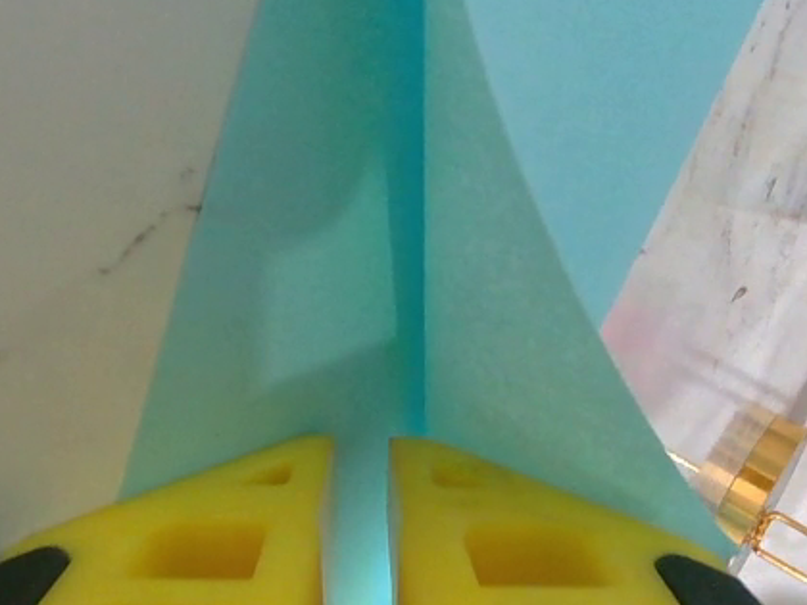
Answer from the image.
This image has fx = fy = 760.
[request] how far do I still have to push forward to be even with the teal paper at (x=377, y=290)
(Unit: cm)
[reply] Around 0.6 centimeters forward.
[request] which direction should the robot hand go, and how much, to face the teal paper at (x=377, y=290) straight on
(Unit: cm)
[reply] 0.2 centimeters right and 2.4 centimeters up, roughly.
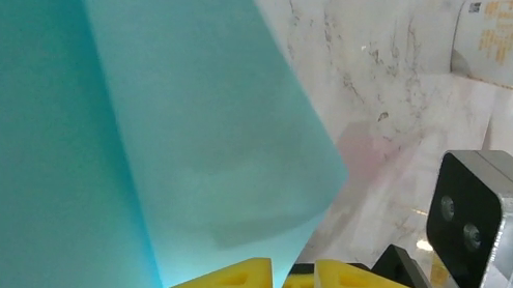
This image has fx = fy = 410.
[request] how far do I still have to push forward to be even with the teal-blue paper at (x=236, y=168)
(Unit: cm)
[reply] Around 5.6 centimeters forward.
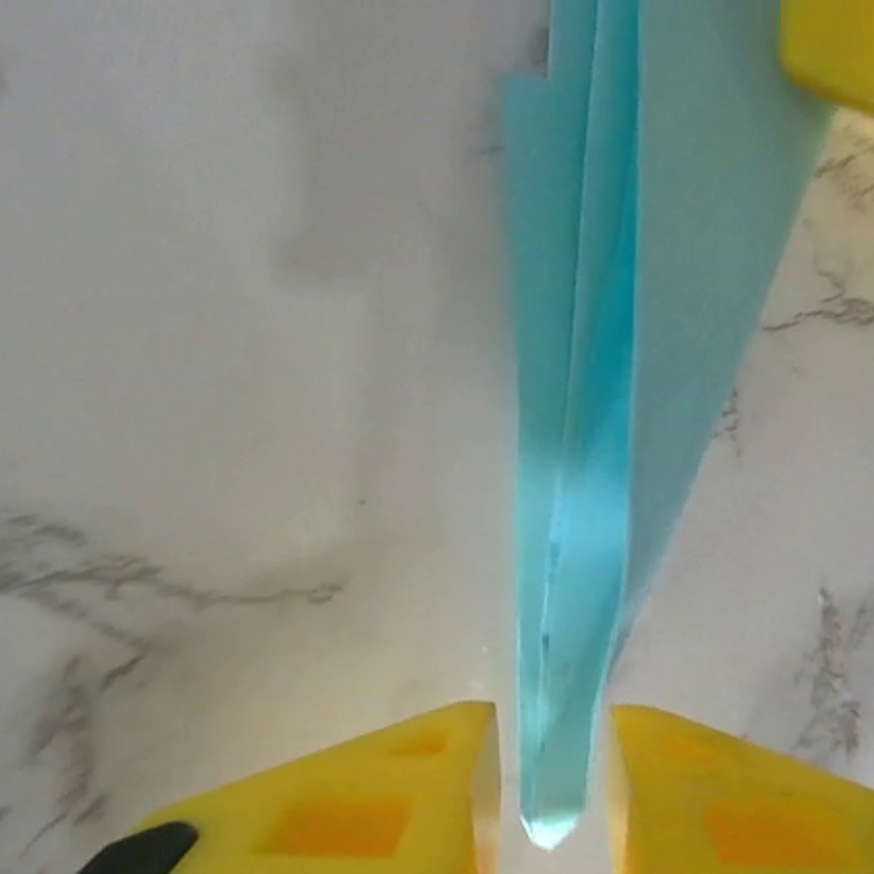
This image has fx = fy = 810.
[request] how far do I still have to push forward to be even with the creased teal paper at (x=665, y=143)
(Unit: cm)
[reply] Around 4.3 centimeters forward.
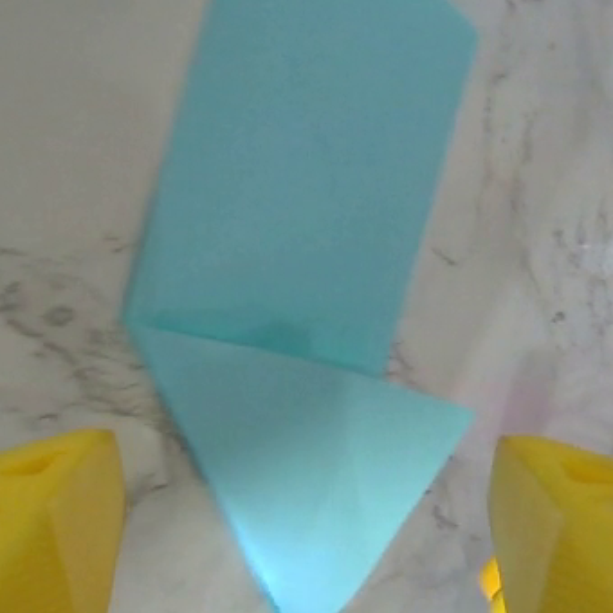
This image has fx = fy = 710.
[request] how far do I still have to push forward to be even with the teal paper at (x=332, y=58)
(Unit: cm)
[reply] Around 10.3 centimeters forward.
